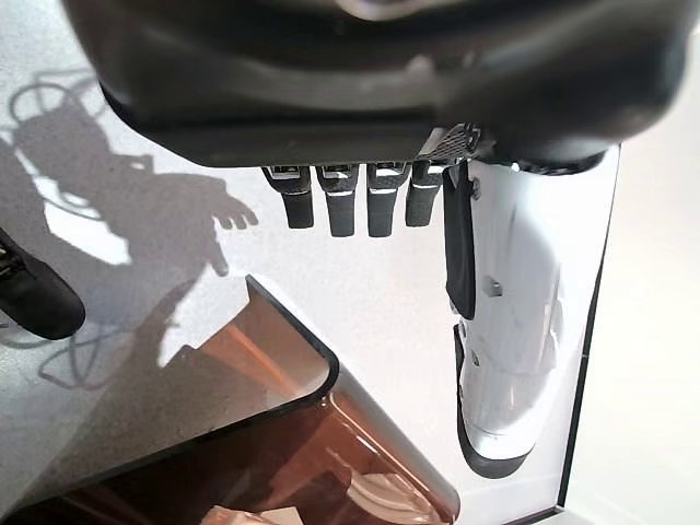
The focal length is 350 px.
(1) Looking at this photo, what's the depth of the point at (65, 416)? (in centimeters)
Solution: 38.3
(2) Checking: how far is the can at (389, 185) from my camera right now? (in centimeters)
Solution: not in the image
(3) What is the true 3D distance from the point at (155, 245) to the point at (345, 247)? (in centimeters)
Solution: 27.7
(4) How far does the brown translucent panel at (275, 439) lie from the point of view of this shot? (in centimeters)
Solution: 28.5
